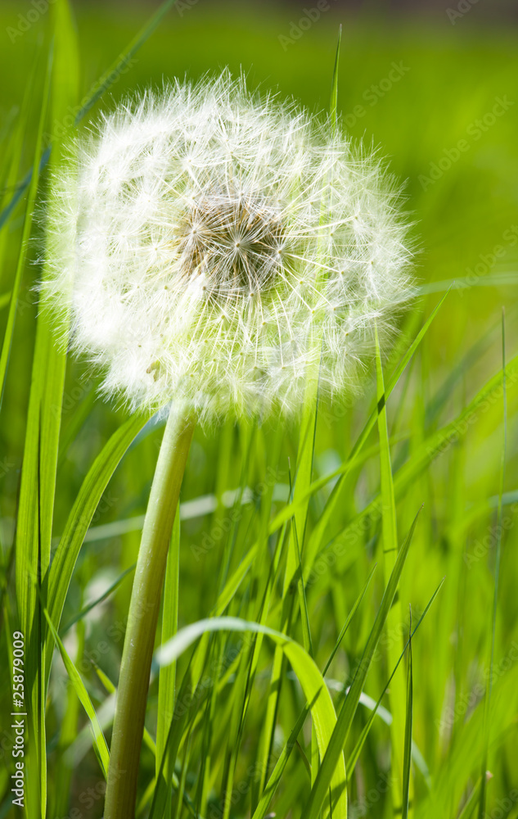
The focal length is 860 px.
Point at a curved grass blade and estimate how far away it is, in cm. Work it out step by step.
Location: (86, 517)
Opposite edges: (47, 671), (135, 416)
Apparent span = √((135 − 47)² + (671 − 416)²) = 270 px
True span ≈ 3.4 cm
Depth = focal length × true span / apparent span = 860 × 3.4 / 270 = 10.8 cm
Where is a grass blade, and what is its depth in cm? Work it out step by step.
Location: (84, 700)
Opposite edges: (45, 608), (107, 774)
Apparent span = √((107 − 45)² + (774 − 608)²) = 177 px
True span ≈ 2.2 cm
Depth = focal length × true span / apparent span = 860 × 2.2 / 177 = 10.7 cm
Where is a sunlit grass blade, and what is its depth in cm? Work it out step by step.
Location: (389, 567)
Opposite edges: (376, 337), (398, 809)
Apparent span = √((398 − 376)² + (809 − 337)²) = 473 px
True span ≈ 6.6 cm
Depth = focal length × true span / apparent span = 860 × 6.6 / 473 = 12.0 cm
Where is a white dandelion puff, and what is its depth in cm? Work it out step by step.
Location: (222, 251)
Opposite edges: (51, 212), (409, 293)
Apparent span = √((409 − 51)² + (293 − 212)²) = 367 px
True span ≈ 5.1 cm
Depth = focal length × true span / apparent span = 860 × 5.1 / 367 = 12.0 cm
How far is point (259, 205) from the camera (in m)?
0.114
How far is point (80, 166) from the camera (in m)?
0.131
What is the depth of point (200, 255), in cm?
11.2
